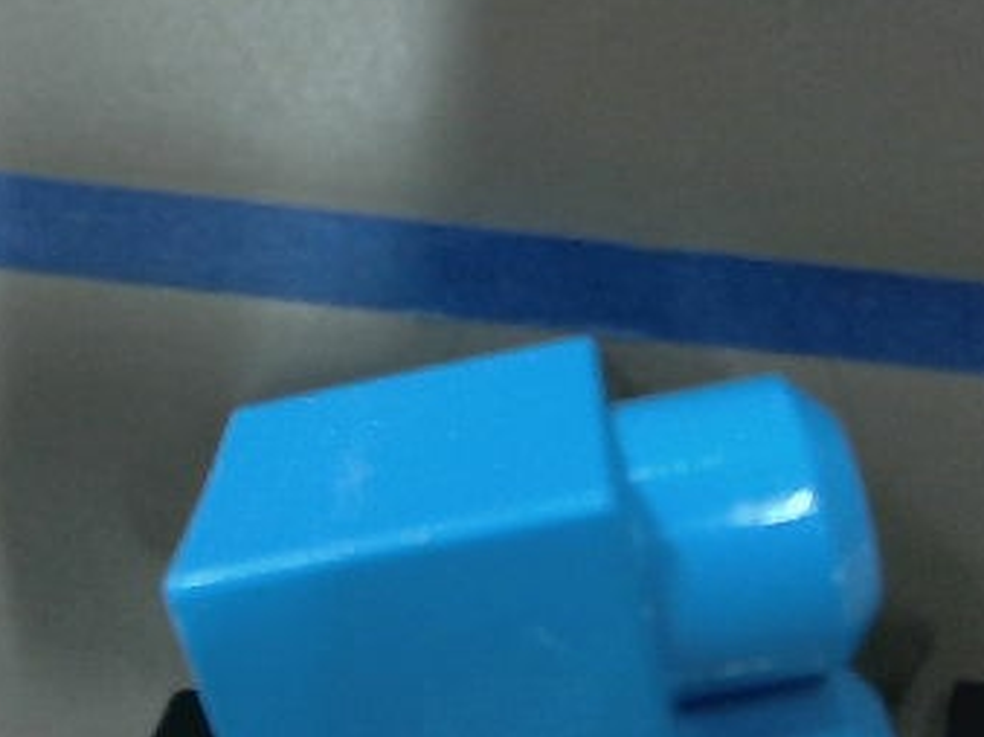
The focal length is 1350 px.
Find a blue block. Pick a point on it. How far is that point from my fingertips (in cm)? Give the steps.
Where the fingertips would meet: pixel (605, 720), depth ≈ 16.0 cm
Blue block: pixel (489, 610), depth ≈ 10.6 cm
Ahead = object depth − fingertip depth = 10.6 − 16.0 = -5.4 cm
Right of the fingertips ≈ -1.3 cm
Down from the fingertips ≈ -2.8 cm
Distance = √(ahead² + right² + down²) = √((-5.4)² + (-1.3)² + (-2.8)²) = 6.2 cm
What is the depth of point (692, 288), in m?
0.133
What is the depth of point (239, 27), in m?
0.124
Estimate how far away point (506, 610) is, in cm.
10.6
